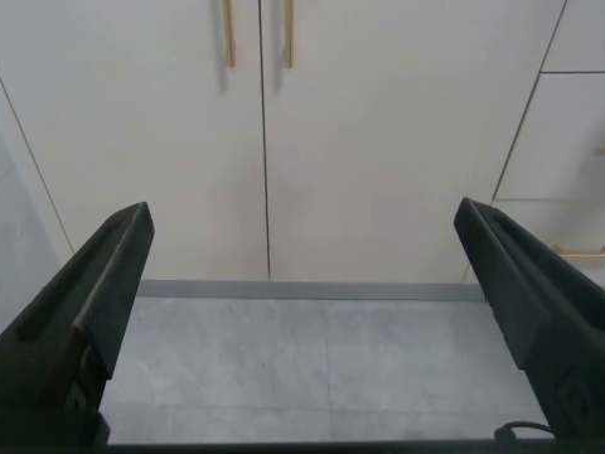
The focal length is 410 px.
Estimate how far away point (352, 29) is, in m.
0.576
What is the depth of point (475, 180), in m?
0.728
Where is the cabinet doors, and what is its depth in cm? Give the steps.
Position in the image: (259, 126)
Opposite edges: (27, 139), (262, 139)
Apparent size = 262 - 27 = 235 px
Actual size ~ 41.3 cm
Distance from the camera = focal length * actual size / apparent size = 410 * 41.3 / 235 = 72.1 cm
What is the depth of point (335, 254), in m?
0.852
